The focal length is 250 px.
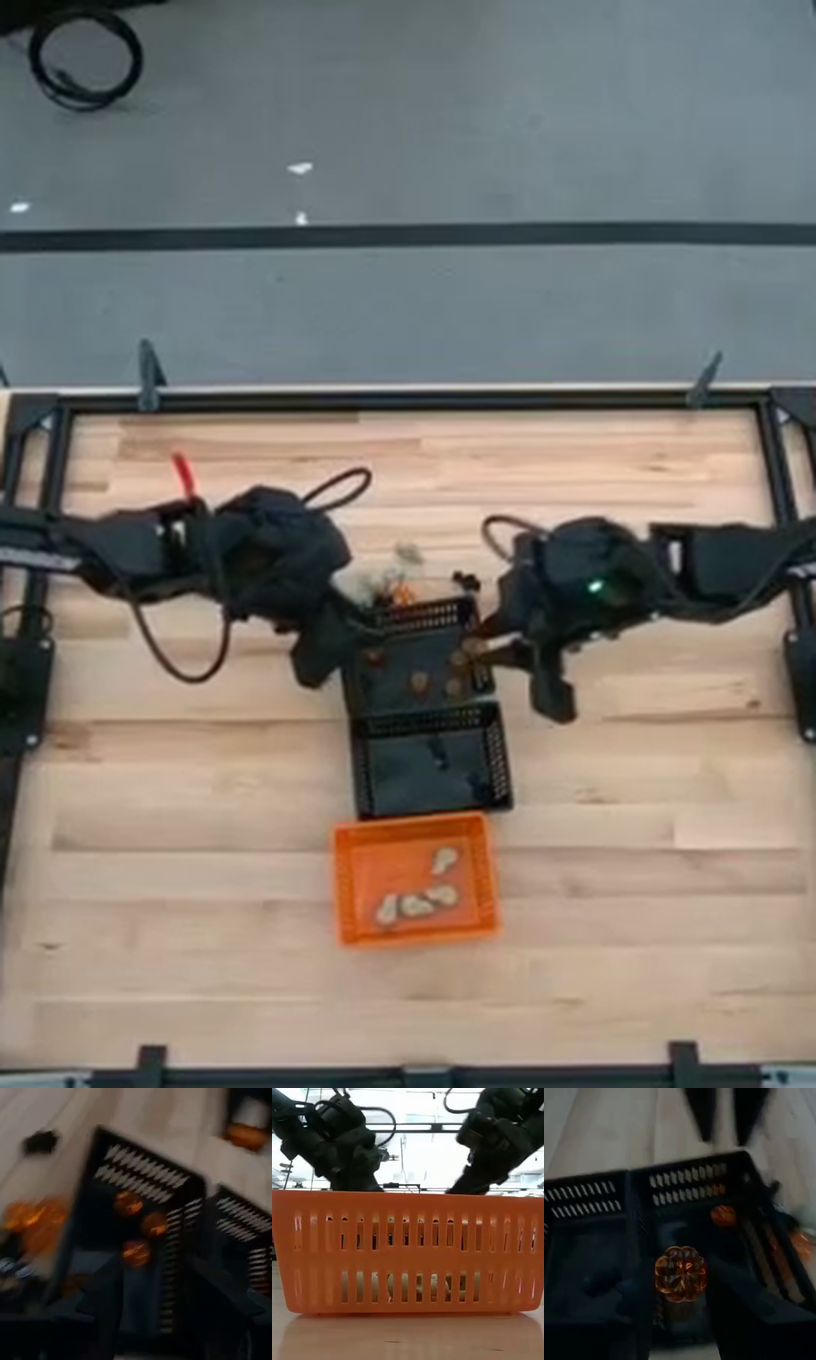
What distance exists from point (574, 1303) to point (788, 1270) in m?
0.178

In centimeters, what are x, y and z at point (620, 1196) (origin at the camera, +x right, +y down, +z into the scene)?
(-5.9, -2.7, 23.9)

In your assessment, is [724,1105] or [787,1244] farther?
[724,1105]

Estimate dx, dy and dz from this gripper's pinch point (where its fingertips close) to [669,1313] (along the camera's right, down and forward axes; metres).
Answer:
(-0.008, 0.056, 0.096)

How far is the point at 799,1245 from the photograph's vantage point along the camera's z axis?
231 millimetres

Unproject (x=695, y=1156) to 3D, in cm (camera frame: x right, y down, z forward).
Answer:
(1.8, -8.3, 30.9)

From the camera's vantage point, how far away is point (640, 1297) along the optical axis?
0.223ft

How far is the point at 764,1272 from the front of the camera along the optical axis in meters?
0.213

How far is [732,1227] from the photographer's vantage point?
248 millimetres

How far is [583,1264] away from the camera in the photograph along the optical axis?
23.2 centimetres

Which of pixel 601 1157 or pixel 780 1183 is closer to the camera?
pixel 780 1183

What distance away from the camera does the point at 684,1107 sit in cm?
36.3

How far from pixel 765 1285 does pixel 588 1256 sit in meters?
0.165

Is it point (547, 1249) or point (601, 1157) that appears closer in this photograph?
point (547, 1249)

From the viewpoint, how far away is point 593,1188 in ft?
0.756

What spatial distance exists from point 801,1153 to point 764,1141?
4.4cm

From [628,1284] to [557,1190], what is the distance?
191 millimetres

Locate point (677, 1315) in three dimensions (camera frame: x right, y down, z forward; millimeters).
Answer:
(-3, 76, 205)

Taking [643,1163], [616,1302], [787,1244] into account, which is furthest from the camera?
[643,1163]

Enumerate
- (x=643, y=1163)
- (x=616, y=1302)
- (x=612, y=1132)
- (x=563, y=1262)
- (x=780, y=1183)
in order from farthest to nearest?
(x=612, y=1132), (x=643, y=1163), (x=780, y=1183), (x=563, y=1262), (x=616, y=1302)

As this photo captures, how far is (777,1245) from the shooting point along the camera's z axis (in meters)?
0.191

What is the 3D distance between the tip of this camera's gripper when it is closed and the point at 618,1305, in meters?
0.049

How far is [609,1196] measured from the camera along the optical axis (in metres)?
0.239

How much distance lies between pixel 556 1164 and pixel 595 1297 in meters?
0.190

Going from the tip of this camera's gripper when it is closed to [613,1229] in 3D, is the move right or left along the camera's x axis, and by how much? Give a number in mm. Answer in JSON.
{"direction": "left", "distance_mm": 69}

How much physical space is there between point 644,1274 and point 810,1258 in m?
0.200

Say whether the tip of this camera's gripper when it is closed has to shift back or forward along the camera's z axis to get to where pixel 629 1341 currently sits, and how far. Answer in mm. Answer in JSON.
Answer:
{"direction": "back", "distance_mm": 55}
